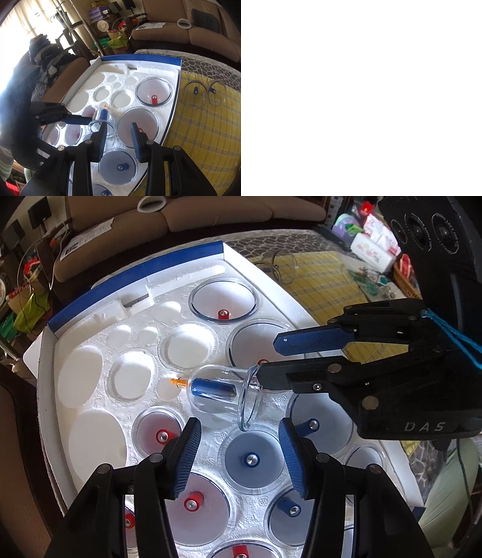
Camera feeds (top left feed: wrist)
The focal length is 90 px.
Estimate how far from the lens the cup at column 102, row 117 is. 15.3 centimeters
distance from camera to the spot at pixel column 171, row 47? 70.1 centimeters
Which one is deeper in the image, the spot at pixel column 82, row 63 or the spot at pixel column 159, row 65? the spot at pixel column 82, row 63
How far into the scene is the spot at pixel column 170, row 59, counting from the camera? 17.9 centimeters
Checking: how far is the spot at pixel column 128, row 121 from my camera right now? 15.6 centimeters
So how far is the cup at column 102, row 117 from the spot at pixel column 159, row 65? 18.2 centimeters
